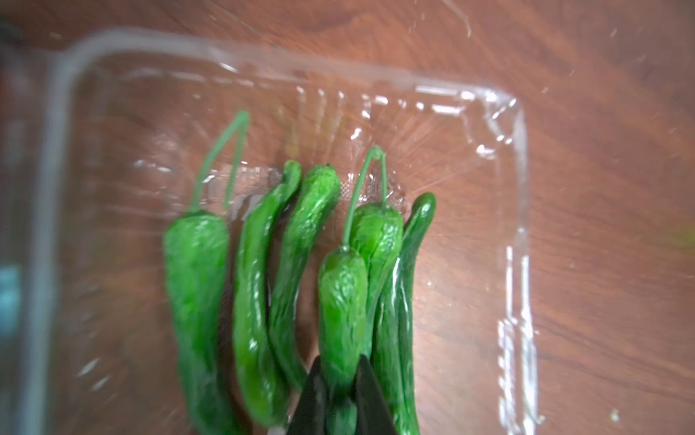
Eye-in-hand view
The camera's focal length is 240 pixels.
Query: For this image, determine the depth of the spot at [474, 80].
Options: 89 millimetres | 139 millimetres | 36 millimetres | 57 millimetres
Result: 139 millimetres
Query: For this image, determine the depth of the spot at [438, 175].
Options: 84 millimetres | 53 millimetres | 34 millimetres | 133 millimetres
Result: 133 millimetres
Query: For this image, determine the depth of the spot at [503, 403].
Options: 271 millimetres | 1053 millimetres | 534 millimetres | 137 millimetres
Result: 137 millimetres
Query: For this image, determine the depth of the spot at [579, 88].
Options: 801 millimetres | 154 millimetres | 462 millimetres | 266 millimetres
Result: 154 millimetres
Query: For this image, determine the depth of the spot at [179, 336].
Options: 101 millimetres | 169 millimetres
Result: 101 millimetres
